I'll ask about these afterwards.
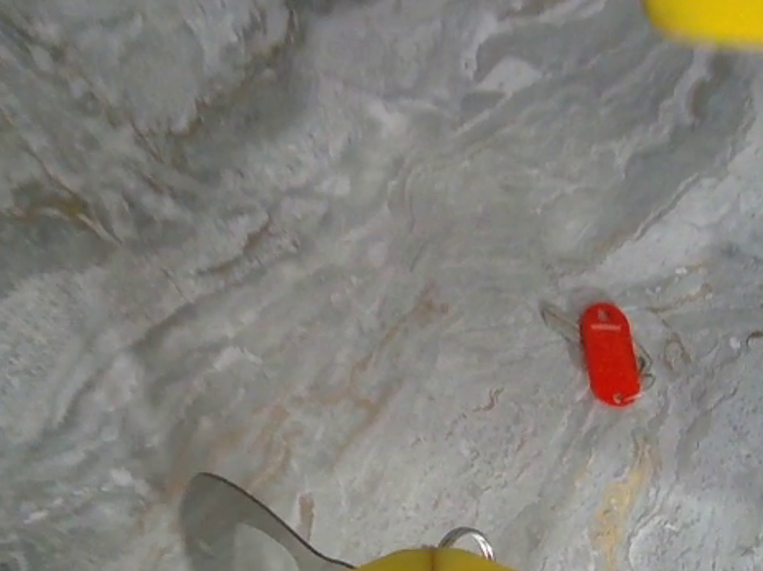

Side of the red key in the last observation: right.
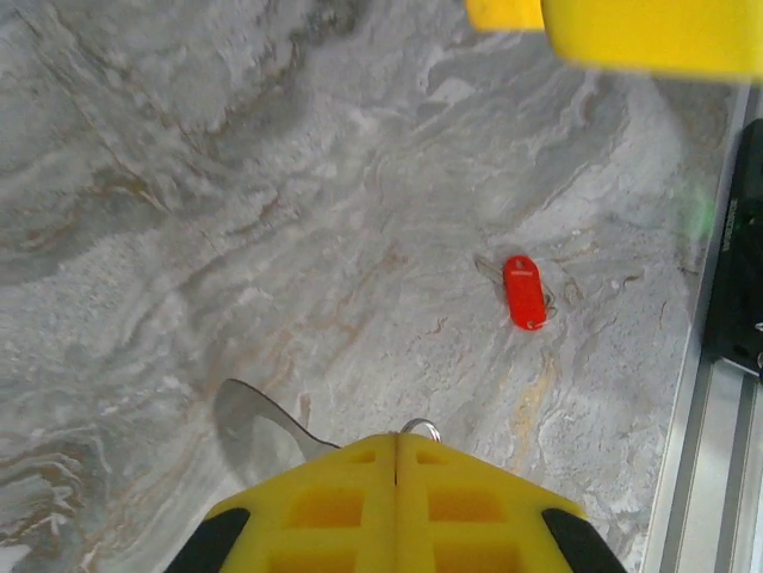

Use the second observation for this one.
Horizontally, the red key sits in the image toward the right.
